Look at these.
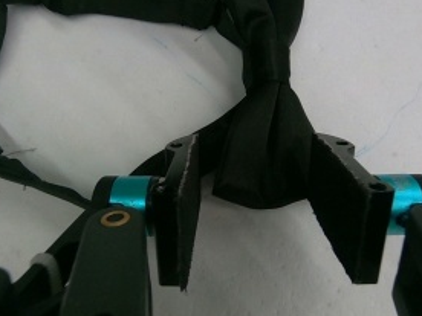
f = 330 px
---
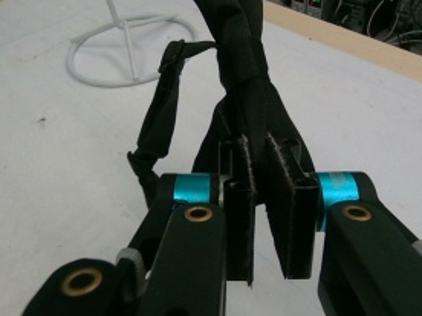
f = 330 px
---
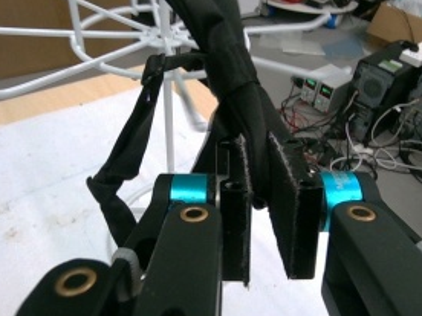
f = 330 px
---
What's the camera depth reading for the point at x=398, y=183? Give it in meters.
1.330
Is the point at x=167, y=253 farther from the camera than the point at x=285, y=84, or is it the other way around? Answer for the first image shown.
point at x=285, y=84
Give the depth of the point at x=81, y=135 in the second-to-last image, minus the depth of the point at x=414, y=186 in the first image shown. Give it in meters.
0.198
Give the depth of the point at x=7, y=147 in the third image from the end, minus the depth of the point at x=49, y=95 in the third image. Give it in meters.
-0.402
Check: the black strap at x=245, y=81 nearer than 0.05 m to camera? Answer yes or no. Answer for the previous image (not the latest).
No.
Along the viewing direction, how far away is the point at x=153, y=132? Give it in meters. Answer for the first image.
0.116
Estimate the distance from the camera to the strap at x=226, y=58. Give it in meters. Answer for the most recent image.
0.112
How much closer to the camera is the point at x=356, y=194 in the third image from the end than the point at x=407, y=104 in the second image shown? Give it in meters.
0.180
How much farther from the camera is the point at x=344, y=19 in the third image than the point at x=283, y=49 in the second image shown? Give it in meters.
2.398
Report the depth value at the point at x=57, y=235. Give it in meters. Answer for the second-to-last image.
0.210
